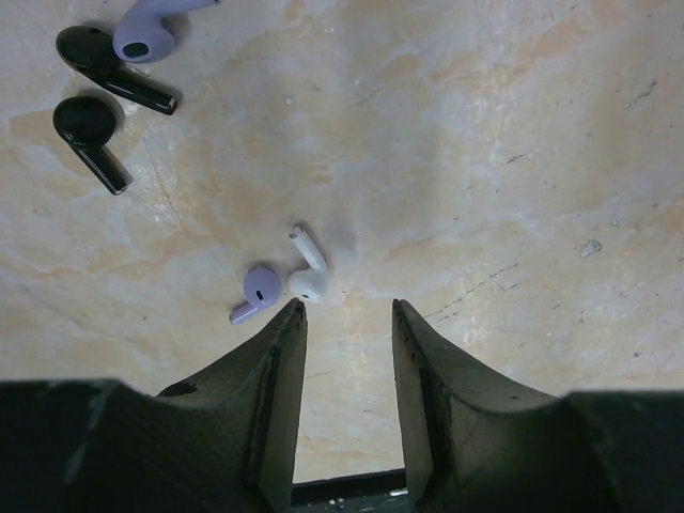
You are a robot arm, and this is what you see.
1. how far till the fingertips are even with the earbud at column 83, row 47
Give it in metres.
0.032 metres
